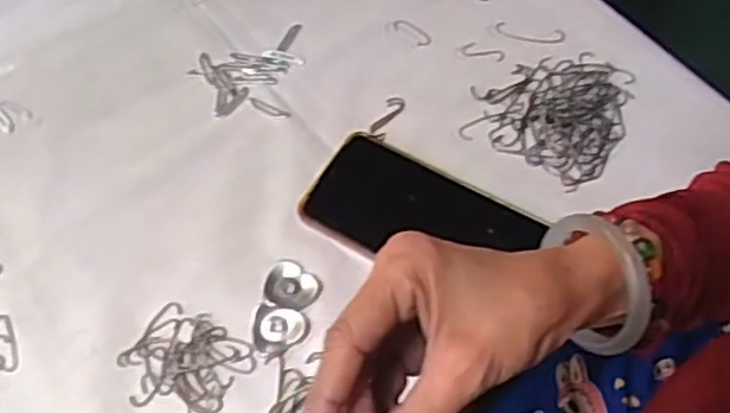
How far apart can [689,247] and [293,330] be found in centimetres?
24.6

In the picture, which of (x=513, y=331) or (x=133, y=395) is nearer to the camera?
(x=513, y=331)

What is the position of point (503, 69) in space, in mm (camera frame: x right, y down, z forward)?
(102, -101, 559)

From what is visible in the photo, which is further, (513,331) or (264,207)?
(264,207)

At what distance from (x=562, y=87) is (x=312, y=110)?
182 millimetres

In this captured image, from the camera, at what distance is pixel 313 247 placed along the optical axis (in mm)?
506

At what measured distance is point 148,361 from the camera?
479mm

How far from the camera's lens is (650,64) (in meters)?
0.55

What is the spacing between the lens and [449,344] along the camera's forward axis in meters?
0.28

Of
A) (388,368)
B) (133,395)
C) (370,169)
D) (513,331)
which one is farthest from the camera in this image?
(370,169)

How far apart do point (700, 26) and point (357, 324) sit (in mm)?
1312

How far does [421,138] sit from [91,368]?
266mm

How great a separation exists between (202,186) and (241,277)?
78mm

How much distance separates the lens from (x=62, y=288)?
1.664ft

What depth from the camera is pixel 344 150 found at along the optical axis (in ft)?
1.74

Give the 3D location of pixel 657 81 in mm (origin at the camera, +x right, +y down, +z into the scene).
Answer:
(211, -90, 544)

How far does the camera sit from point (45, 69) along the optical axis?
59.4cm

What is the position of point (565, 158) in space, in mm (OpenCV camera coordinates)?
(138, -33, 519)

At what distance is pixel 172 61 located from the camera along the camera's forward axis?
0.59m

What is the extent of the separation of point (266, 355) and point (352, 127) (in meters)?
0.17

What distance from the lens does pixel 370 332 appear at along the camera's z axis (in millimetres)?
276

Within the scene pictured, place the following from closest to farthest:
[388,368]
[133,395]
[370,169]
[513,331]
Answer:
[513,331], [388,368], [133,395], [370,169]

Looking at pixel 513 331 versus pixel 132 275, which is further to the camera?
pixel 132 275
